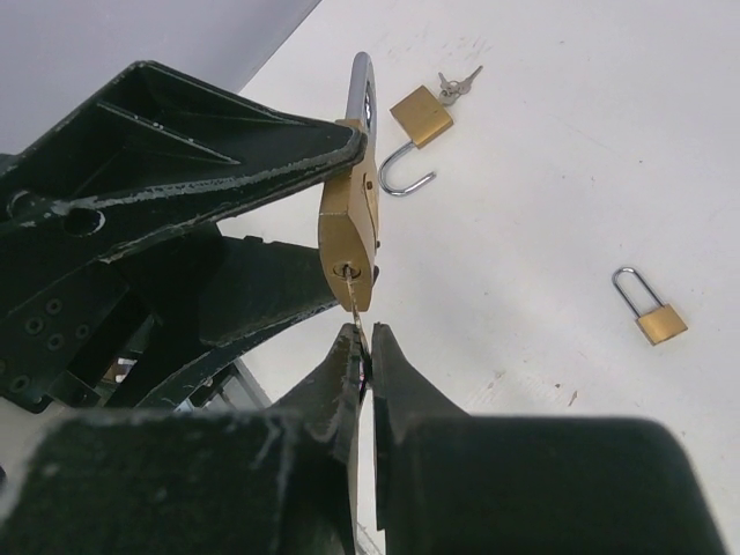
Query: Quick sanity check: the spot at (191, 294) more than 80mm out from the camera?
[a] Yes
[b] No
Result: [a] Yes
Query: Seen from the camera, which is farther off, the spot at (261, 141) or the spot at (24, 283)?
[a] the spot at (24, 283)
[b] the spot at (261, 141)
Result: [b] the spot at (261, 141)
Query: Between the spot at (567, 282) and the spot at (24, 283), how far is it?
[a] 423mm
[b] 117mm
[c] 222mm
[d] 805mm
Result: [a] 423mm
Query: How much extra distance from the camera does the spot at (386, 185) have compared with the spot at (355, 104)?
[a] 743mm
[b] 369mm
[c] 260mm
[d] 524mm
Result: [b] 369mm
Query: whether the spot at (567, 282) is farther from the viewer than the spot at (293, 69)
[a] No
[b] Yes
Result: [a] No
